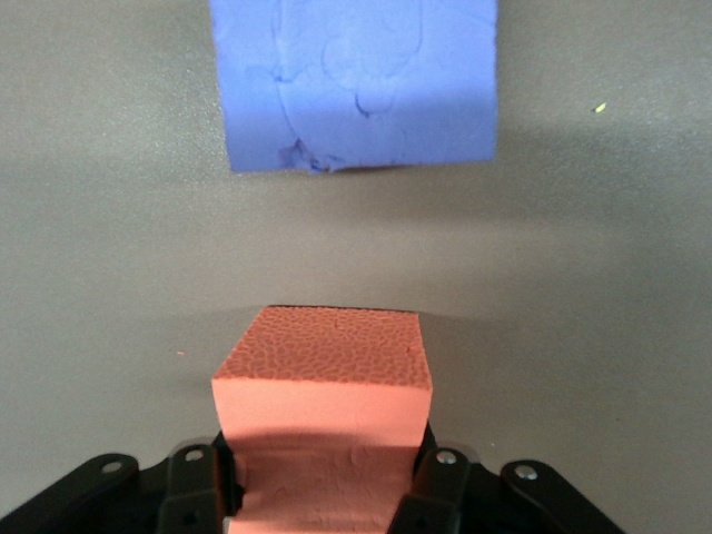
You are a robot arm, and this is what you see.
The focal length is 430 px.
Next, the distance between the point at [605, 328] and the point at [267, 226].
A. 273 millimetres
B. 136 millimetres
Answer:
B
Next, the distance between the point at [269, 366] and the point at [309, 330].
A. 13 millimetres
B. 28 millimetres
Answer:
B
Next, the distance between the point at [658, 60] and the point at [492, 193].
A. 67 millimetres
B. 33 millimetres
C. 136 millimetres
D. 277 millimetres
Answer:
A
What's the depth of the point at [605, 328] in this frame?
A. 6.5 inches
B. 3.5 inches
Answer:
A
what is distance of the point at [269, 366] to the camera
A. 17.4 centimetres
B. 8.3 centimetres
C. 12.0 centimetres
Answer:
C
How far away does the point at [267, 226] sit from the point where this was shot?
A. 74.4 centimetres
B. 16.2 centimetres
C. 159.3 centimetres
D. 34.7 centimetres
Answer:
B
